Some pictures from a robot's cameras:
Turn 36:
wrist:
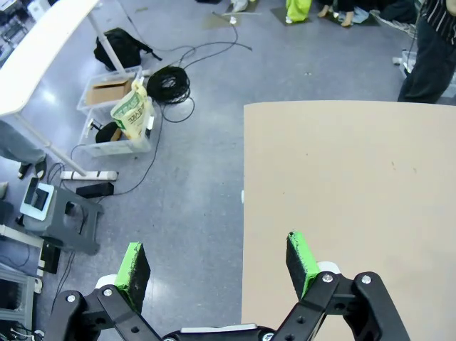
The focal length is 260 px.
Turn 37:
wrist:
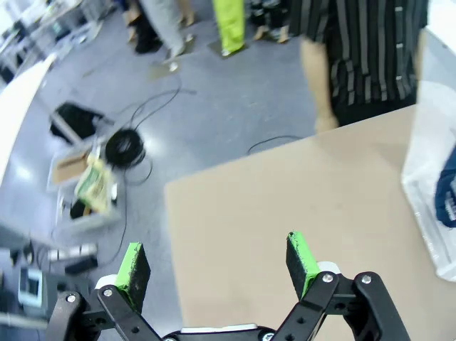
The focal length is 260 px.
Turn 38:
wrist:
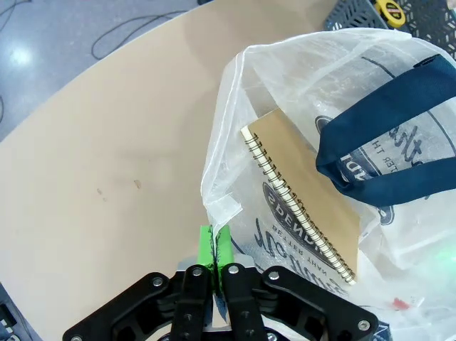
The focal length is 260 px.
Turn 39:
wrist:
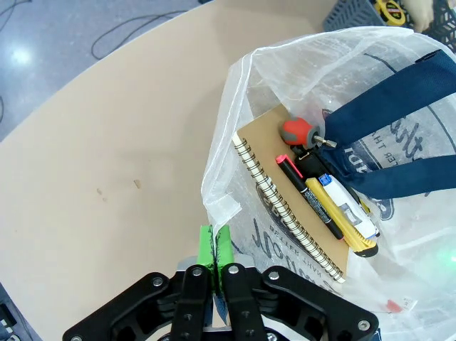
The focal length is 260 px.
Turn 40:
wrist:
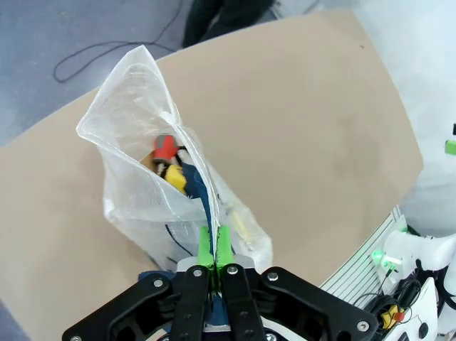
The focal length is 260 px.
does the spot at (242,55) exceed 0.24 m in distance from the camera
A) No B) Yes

B)

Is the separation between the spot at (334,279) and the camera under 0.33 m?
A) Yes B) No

B)

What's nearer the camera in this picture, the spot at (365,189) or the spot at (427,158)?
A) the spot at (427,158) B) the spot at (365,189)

B)

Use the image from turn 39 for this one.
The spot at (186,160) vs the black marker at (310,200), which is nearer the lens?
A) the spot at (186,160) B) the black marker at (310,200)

B)

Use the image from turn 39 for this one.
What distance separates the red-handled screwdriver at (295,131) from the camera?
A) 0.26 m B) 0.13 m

A)

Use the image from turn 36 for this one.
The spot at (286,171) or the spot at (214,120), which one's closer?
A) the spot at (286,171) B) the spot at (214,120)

A)

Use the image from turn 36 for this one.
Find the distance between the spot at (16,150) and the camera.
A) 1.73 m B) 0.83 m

A)

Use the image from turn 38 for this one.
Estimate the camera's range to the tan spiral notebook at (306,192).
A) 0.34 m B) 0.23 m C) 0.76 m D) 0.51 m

B)

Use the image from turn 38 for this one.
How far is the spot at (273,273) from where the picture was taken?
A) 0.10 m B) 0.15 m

A)

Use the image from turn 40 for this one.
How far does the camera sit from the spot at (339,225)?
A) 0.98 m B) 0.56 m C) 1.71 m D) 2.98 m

B)

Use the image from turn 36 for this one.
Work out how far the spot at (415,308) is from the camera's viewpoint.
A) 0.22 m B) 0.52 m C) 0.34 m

C)

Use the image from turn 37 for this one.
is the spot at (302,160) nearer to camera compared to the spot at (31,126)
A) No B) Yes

B)

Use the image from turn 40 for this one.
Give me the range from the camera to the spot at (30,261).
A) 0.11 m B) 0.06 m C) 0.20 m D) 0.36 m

D)

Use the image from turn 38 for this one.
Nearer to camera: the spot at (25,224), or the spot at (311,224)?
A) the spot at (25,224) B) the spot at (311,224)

B)

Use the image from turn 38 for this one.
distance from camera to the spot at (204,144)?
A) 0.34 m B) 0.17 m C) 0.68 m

A)

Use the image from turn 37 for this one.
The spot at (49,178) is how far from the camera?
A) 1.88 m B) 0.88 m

A)

